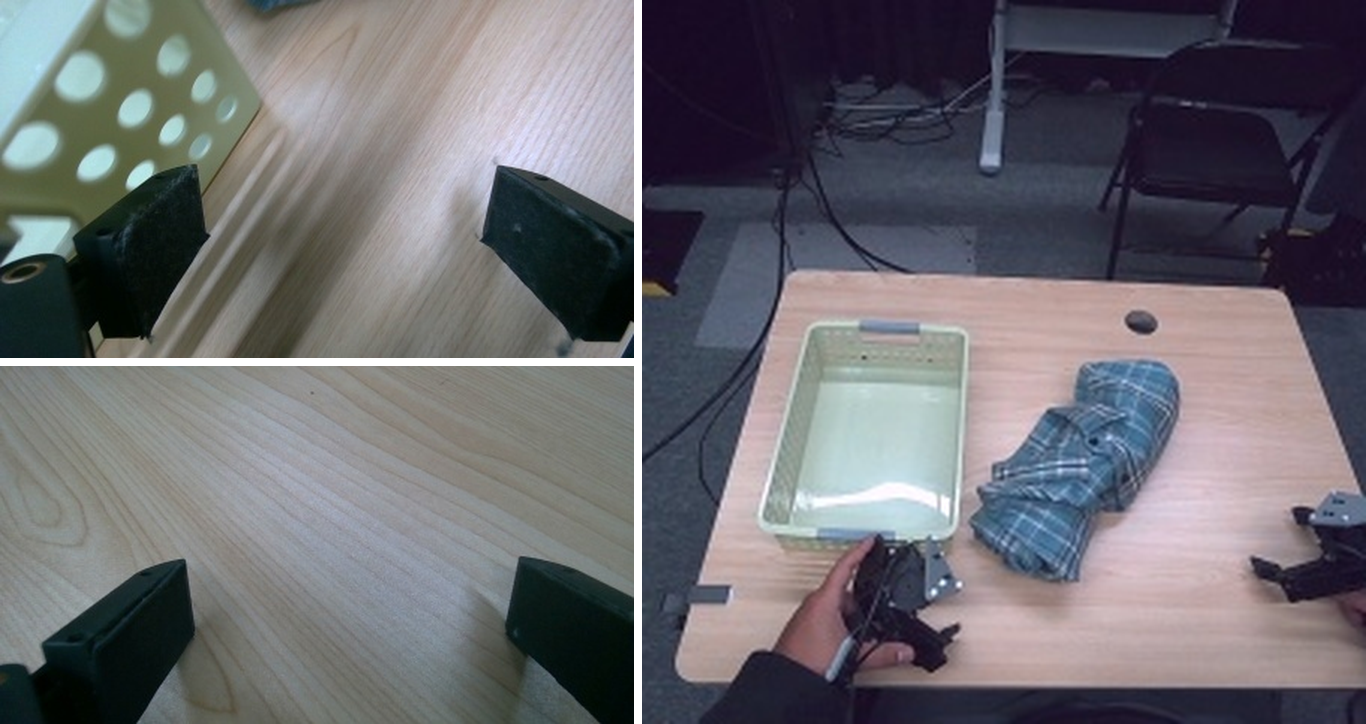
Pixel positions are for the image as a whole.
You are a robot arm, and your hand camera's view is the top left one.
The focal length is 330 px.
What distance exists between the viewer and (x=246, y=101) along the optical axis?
114mm

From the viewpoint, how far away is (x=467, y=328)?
0.336ft

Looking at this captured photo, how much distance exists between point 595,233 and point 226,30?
0.14 metres

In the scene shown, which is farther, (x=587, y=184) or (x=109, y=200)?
(x=587, y=184)

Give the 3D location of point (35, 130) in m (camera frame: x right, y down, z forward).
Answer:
(-0.049, -0.009, 0.056)

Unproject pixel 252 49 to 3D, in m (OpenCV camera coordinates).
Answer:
(-0.027, -0.054, 0.135)

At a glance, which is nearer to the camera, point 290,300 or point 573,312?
point 573,312

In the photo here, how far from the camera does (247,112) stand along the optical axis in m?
0.12

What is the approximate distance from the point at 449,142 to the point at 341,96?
4.3 centimetres

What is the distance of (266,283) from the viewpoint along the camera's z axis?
0.12m

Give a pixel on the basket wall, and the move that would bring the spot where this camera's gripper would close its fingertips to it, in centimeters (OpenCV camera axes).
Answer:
(111,112), offset (-5.3, -2.2, -4.5)

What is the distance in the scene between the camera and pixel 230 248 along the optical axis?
0.12m

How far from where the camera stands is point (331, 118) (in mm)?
124

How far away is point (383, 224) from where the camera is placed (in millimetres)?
113

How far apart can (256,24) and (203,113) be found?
62mm

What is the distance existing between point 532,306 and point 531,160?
47mm

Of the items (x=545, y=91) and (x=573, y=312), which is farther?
(x=545, y=91)

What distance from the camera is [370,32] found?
0.422 feet
